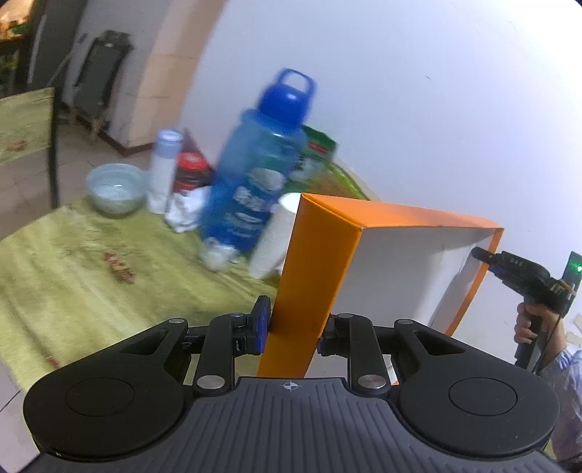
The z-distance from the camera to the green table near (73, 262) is 32.0 centimeters.
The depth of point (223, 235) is 45.5 centimeters.
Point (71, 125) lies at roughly 171.3 centimeters from the camera.
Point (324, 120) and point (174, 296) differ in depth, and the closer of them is point (174, 296).
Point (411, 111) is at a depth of 42.6 centimeters.
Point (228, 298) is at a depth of 42.5 centimeters.
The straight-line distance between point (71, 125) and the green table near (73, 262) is 242.0 centimeters.
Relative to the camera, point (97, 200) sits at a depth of 37.8 centimeters.
